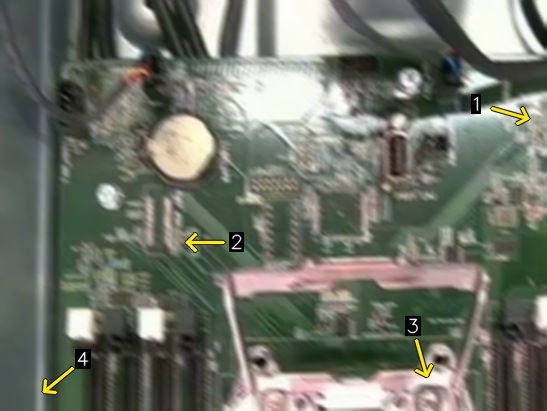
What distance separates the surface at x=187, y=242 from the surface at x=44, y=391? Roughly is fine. 6 centimeters
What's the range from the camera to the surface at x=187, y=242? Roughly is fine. 23 centimeters
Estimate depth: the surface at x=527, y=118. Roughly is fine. 23 centimeters
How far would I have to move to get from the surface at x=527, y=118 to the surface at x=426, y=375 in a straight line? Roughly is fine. 9 centimeters
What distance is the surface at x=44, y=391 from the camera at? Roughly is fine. 22 centimeters
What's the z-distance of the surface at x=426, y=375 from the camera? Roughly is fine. 21 centimeters
